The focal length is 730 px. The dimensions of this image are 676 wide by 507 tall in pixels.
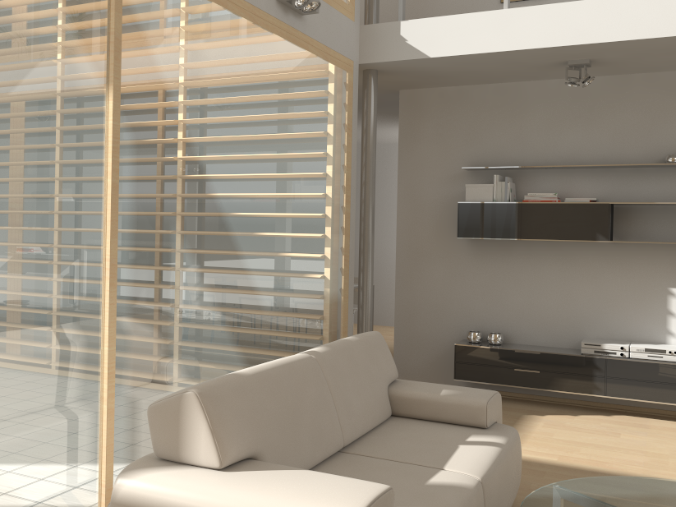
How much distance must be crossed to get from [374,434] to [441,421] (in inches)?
16.9

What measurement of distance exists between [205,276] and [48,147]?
1.22 metres

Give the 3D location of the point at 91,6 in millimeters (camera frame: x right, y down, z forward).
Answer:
(-1053, -1057, 3053)

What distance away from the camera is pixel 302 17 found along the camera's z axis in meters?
4.78

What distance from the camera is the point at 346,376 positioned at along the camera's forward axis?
11.3ft

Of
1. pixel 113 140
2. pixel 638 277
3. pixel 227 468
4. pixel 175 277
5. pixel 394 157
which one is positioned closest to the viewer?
pixel 227 468

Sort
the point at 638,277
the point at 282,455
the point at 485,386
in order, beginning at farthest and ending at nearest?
the point at 485,386
the point at 638,277
the point at 282,455

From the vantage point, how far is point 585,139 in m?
6.04

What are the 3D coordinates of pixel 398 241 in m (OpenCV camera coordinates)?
(0.56, -0.11, 6.72)

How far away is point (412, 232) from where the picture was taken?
21.9 feet

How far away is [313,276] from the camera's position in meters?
5.06

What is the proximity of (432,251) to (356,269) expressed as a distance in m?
4.47

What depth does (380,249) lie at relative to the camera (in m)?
10.9

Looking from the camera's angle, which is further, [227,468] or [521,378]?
[521,378]

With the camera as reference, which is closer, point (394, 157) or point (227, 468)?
point (227, 468)

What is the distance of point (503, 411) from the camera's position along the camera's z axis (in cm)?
583

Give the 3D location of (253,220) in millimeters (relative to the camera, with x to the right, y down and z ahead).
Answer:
(-501, -195, 4294)

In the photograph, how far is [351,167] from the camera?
18.4ft

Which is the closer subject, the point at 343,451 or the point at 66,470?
the point at 66,470

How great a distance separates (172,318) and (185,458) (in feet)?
3.97

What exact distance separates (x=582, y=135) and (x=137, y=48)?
4027 millimetres

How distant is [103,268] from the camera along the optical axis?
318 cm

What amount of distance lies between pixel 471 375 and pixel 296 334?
198cm
